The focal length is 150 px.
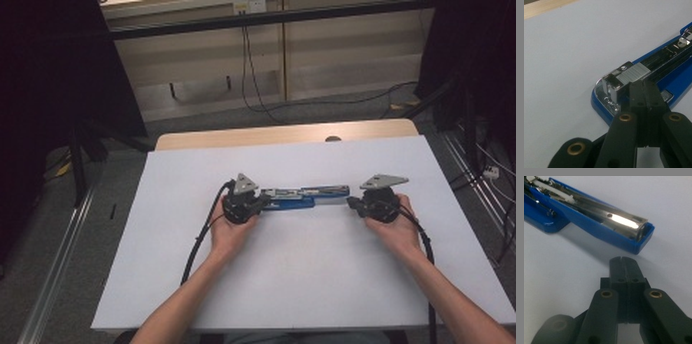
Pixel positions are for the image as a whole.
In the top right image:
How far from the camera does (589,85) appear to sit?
14.9cm

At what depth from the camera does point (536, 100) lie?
0.144m

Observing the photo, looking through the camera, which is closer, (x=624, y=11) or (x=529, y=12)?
(x=624, y=11)

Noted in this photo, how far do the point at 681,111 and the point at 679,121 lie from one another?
0.066 metres

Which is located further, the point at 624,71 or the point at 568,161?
the point at 624,71

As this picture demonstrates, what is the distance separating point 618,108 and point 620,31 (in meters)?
0.133

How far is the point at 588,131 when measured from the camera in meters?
0.120

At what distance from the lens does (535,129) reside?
0.126 meters

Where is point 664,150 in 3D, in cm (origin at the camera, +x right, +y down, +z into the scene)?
(2.7, 3.1, 6.9)

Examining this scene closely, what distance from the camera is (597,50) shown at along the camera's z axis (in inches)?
7.03

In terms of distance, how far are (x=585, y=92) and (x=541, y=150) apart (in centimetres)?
5.6

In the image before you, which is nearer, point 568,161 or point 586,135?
point 568,161

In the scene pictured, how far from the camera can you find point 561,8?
0.246m

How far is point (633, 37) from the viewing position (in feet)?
0.621

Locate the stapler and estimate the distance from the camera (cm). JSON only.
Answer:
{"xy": [678, 66], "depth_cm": 12.3}

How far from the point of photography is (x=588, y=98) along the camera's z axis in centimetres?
13.9

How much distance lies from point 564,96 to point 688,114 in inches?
4.29

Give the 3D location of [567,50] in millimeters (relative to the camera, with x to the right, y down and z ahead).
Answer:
(-46, -38, 182)
